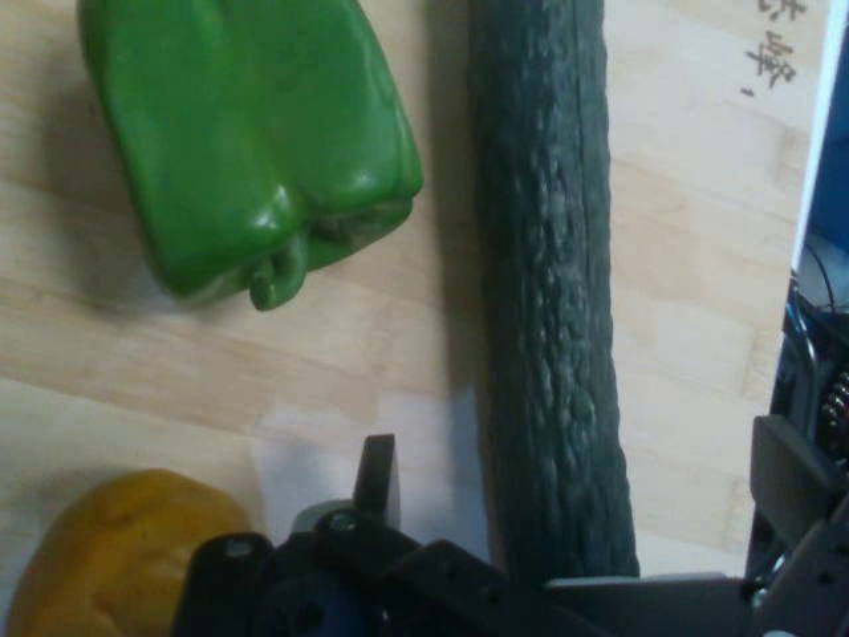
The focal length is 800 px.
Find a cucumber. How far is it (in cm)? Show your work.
Pixel: (537, 56)
Endpoints: (485, 293), (609, 286)
Span in pixels = √((609 − 485)² + (293 − 286)²) = 124 px
True span ≈ 3.4 cm
Depth = focal length × true span ÷ span in pixels = 800 × 3.4 ÷ 124 = 21.9 cm
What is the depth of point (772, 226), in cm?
27.3
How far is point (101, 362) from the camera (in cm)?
21.1
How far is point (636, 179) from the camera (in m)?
0.261
